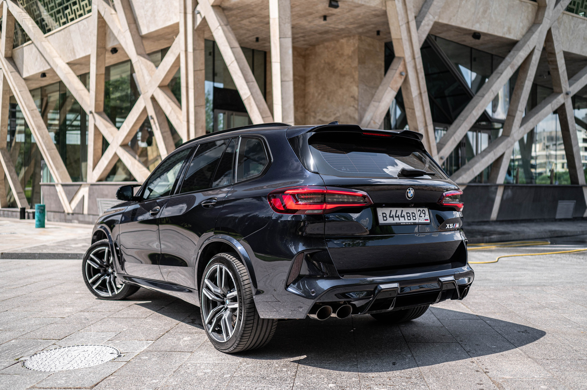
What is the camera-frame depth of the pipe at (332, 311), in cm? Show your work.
Opposite edges: (308, 313), (352, 311)
Real size across the line of sight ≈ 28.2 cm
Apparent size = √((352 - 308)² + (313 - 311)²) = 44 px
Focal length ≈ 570 px
Depth = focal length × real size / apparent size = 570 × 28.2 / 44 = 365.3 cm
